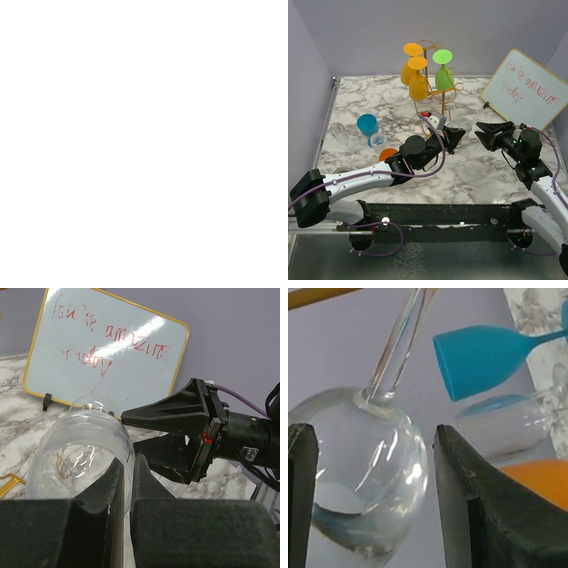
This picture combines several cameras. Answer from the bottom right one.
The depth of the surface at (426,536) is 854 mm.
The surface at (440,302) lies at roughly 877 mm from the camera.
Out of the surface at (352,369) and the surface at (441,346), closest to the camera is the surface at (441,346).
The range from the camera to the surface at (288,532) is 112 mm.
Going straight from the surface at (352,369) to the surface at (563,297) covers 413 mm.
